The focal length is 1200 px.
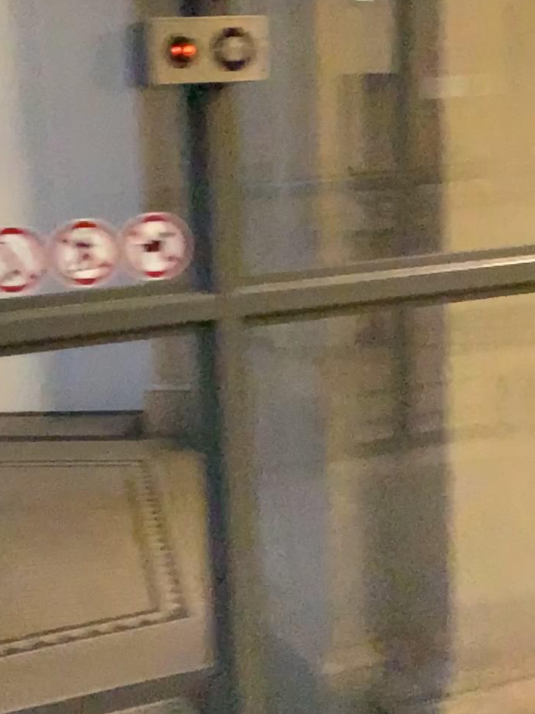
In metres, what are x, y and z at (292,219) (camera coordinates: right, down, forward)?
(0.05, -0.28, 2.50)

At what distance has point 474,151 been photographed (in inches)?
96.9

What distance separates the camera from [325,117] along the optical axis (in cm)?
249

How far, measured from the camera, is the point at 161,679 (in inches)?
74.5

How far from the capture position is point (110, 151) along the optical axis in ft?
5.62

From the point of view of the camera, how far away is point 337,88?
2468 mm

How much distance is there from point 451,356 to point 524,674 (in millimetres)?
727

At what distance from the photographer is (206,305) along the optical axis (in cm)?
181

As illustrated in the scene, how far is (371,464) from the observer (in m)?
2.55

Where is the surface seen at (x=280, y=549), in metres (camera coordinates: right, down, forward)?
(0.02, 0.36, 2.30)

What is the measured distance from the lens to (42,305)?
1.68 meters

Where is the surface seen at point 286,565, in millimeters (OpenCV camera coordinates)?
(34, 390, 2266)

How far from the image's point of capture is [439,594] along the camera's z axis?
2.57 metres
